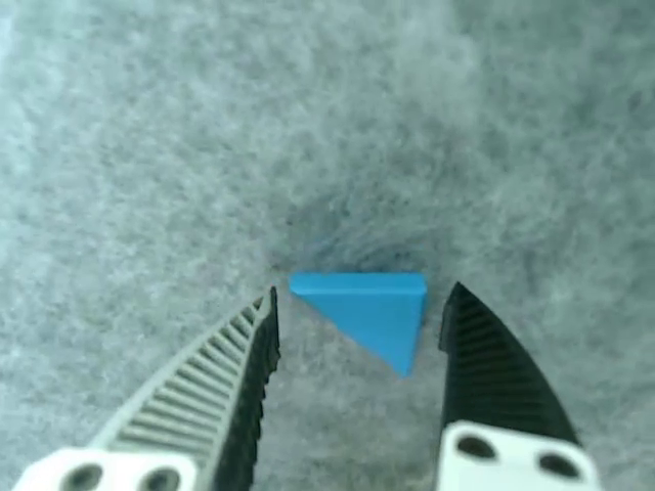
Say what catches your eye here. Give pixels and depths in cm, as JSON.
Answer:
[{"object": "light blue triangle", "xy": [362, 312], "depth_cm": 11.9}]

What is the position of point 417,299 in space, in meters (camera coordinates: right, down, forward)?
(0.025, 0.014, 0.114)

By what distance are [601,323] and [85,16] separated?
14.7 centimetres

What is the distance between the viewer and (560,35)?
0.094m

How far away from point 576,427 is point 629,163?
9.0 cm

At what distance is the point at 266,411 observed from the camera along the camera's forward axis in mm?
152

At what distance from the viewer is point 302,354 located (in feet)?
0.453

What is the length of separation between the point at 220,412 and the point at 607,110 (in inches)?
3.99

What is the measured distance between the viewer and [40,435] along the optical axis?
167 millimetres

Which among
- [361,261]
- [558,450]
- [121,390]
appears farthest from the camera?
[121,390]

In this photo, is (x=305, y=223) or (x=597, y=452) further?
(x=597, y=452)

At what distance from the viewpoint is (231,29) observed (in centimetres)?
9.5

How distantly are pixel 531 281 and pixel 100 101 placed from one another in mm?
113

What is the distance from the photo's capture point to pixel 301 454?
0.536 ft

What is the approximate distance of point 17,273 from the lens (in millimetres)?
128

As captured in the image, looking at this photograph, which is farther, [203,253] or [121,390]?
[121,390]

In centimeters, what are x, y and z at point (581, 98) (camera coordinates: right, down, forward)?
(5.7, -3.0, 10.0)

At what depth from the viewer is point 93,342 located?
14.0 cm
